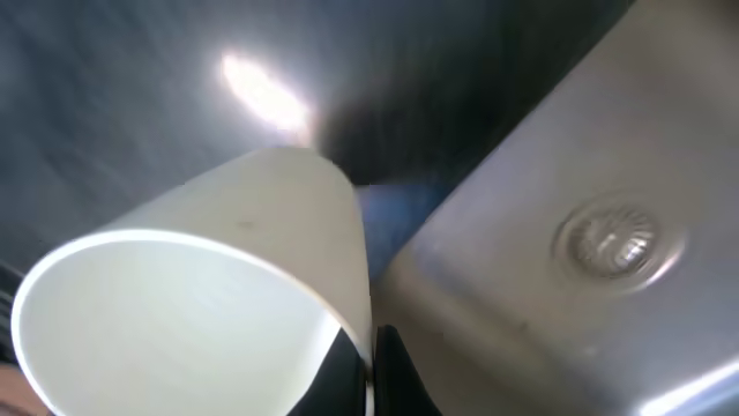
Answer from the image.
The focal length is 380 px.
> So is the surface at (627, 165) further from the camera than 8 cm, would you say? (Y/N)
Y
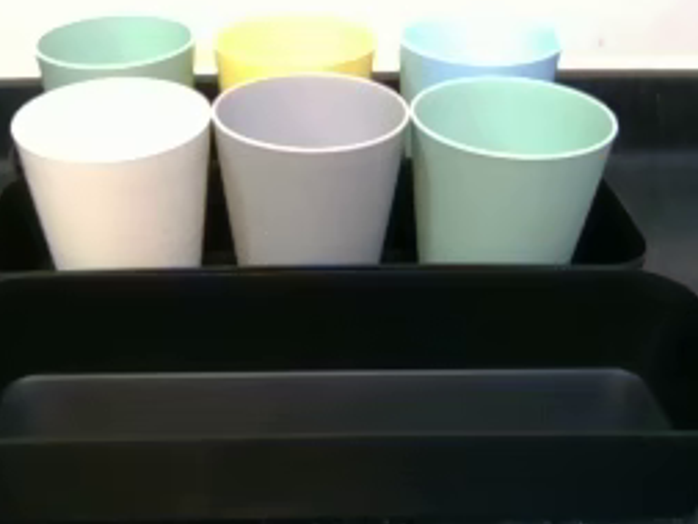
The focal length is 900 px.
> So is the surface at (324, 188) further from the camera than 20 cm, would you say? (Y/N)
Y
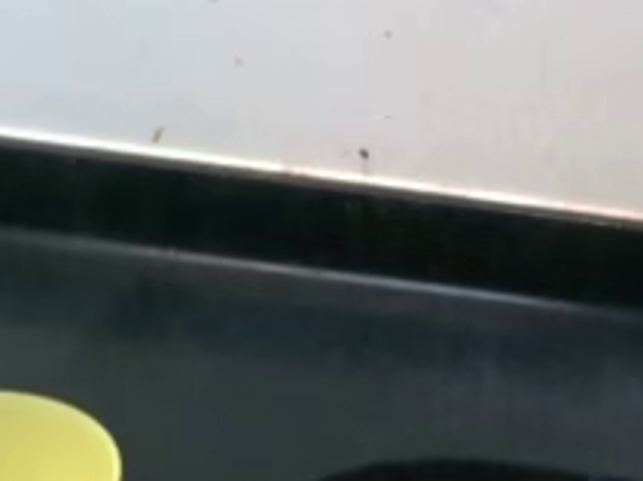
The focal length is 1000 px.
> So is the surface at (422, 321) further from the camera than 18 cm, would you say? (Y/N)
Y
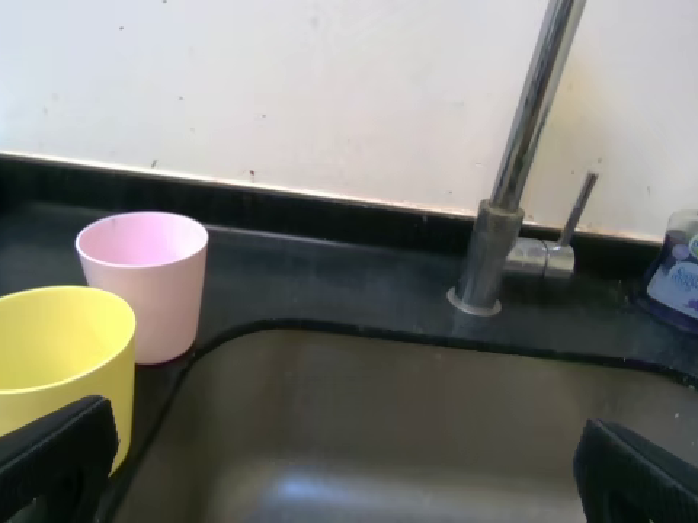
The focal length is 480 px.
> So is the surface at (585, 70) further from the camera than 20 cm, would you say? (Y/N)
Y
